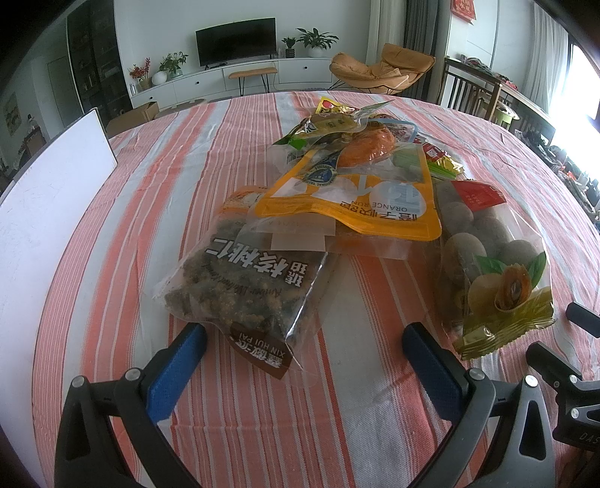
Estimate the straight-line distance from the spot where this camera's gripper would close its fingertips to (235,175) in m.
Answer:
0.14

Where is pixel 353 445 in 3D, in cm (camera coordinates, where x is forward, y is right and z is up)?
(7.7, 2.4, -8.9)

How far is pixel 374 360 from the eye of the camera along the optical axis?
0.10 meters

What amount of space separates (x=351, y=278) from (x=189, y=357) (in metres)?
0.10

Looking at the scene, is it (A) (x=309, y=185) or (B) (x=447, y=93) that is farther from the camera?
(B) (x=447, y=93)

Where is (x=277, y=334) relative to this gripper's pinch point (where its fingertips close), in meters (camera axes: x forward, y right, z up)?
(-0.042, -0.010, 0.002)

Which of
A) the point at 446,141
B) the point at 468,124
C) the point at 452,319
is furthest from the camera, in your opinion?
the point at 468,124

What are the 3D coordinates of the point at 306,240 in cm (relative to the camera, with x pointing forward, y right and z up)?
(10.6, 0.2, 0.6)

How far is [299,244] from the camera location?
0.11 m

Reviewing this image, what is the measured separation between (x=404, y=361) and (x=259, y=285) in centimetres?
8.4

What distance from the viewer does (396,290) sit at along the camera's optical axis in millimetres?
126

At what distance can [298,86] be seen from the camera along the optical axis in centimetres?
191.8

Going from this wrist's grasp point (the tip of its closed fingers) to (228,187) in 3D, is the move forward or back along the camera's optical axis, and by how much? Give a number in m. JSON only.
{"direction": "forward", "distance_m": 0.055}

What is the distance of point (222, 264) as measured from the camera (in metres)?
0.11

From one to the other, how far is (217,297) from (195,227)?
82mm

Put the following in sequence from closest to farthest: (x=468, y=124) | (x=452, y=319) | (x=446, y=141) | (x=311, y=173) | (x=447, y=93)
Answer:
(x=452, y=319) → (x=311, y=173) → (x=446, y=141) → (x=468, y=124) → (x=447, y=93)

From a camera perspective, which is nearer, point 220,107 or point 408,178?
point 408,178

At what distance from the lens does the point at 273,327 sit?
3.53 inches

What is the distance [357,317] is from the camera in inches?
4.65

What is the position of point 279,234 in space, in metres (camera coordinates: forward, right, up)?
(0.110, -0.011, 0.010)

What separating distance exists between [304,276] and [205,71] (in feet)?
8.65

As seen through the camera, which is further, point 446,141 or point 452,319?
point 446,141

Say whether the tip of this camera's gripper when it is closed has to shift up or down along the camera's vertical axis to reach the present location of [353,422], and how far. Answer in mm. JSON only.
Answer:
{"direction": "down", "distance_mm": 44}

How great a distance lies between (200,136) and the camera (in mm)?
258

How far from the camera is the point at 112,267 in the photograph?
0.445ft

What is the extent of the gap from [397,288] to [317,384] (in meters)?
0.07

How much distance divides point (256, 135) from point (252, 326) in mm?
237
